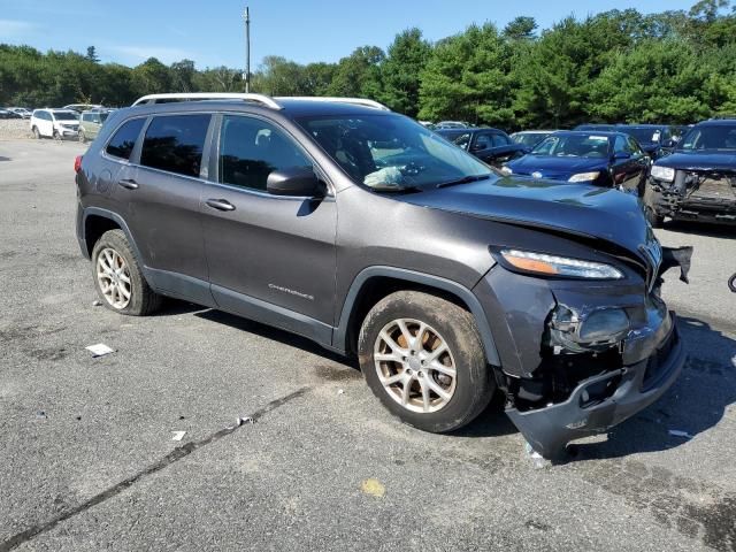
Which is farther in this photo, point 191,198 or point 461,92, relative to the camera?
point 461,92

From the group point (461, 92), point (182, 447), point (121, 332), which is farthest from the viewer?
point (461, 92)

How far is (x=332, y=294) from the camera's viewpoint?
3.62 meters

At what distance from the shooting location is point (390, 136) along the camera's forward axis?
428 cm

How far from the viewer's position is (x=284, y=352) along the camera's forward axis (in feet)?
15.1

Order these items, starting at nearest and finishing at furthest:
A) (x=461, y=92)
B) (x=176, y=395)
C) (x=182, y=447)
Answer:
(x=182, y=447) → (x=176, y=395) → (x=461, y=92)

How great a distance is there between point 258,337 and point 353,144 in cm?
184

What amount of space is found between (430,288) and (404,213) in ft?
1.40

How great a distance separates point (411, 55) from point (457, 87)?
12531mm

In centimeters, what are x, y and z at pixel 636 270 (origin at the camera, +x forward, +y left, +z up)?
(306, -134, 3)

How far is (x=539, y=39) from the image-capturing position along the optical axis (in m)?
50.1

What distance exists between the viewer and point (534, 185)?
12.8ft

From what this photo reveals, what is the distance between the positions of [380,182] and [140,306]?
274cm

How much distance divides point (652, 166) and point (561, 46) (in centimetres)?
4114

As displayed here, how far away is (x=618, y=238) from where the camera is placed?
3.08m

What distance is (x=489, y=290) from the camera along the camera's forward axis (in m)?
2.95

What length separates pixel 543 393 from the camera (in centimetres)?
299

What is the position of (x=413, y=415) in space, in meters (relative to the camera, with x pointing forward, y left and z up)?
(3.43, -0.25, -0.78)

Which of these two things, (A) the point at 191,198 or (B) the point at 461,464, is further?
(A) the point at 191,198

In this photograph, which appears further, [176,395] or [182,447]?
[176,395]

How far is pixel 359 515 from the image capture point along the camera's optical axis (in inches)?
108

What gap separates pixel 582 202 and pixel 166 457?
8.57 ft

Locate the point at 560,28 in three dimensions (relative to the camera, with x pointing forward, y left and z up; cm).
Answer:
(4825, -1516, 1951)
